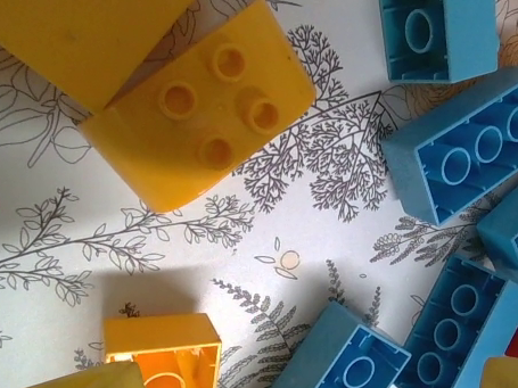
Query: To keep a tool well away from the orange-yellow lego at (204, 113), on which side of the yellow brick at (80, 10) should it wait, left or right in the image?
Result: left
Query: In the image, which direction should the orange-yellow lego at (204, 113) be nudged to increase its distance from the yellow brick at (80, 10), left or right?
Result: right
